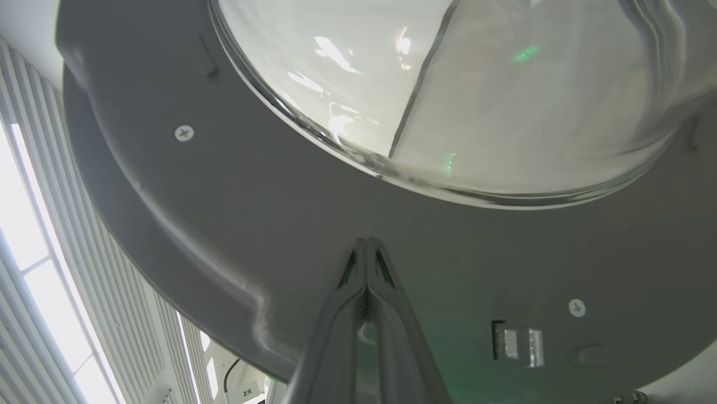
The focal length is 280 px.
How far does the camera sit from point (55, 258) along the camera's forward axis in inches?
60.90

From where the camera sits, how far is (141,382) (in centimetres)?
213.3

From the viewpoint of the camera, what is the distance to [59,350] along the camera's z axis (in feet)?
5.23

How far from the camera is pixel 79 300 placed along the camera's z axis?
66.12 inches

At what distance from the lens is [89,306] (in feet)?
5.72

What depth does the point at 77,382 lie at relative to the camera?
170.0 cm

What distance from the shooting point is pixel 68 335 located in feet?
5.37

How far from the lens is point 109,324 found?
1.86 metres
